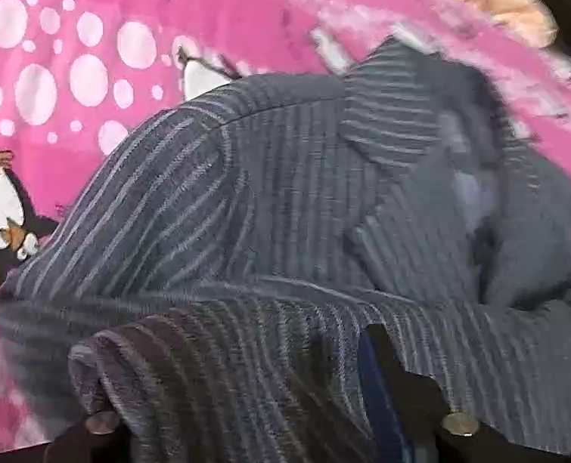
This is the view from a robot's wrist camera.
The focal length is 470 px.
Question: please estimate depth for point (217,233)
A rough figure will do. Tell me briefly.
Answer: The z-distance from the camera to point (217,233) is 16 centimeters.

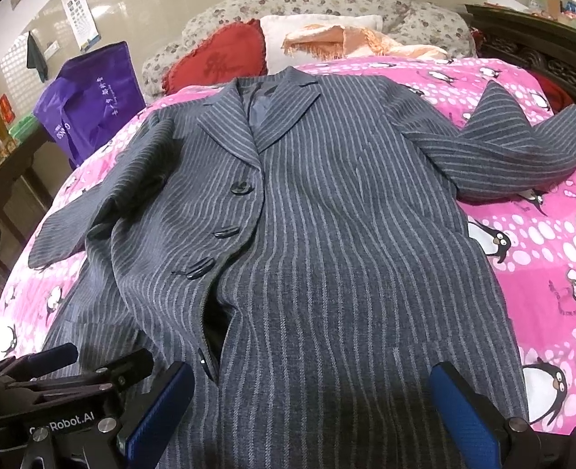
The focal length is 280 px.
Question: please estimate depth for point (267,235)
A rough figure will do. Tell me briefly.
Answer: The z-distance from the camera to point (267,235) is 22 centimeters.

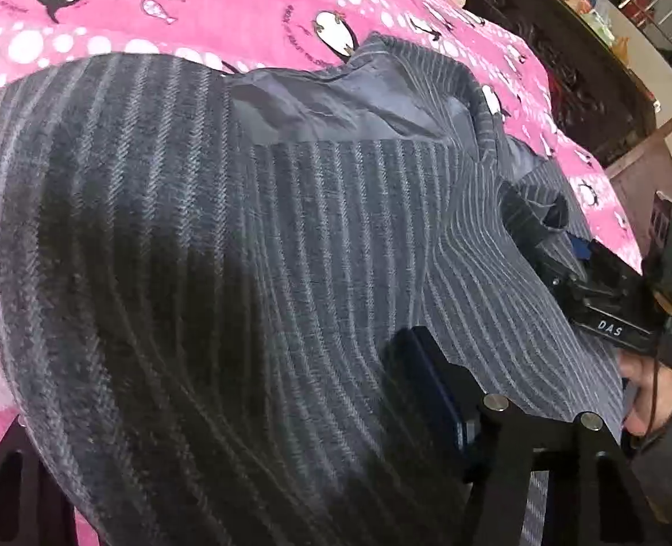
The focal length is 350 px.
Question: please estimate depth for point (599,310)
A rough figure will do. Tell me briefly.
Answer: The z-distance from the camera to point (599,310) is 19 centimeters.

